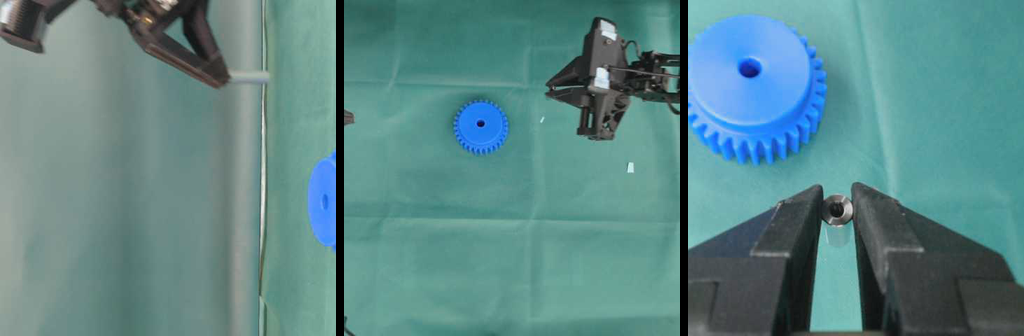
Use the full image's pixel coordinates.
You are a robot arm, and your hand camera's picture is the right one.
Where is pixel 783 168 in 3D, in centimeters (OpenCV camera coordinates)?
(-4.1, 0.1, 25.9)

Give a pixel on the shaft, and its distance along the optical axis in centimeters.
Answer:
(837, 209), 15.7 centimeters

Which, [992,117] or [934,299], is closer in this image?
[934,299]

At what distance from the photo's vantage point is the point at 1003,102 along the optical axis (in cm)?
28.6

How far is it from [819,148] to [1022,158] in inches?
4.79

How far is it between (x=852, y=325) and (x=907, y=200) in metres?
0.076

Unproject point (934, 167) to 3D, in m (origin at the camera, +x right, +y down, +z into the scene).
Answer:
(0.046, -0.001, 0.270)

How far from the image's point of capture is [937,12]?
0.974ft

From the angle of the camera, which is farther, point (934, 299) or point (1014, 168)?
point (1014, 168)

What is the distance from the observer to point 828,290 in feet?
0.812

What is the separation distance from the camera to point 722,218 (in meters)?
0.248

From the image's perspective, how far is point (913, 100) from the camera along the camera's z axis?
11.01 inches

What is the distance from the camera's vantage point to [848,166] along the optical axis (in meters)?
0.264

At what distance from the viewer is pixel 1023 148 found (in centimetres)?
27.9

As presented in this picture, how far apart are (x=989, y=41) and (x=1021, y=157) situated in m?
0.078

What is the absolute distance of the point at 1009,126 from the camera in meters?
0.282

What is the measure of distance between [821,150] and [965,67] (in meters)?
0.106

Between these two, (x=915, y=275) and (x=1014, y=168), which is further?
(x=1014, y=168)
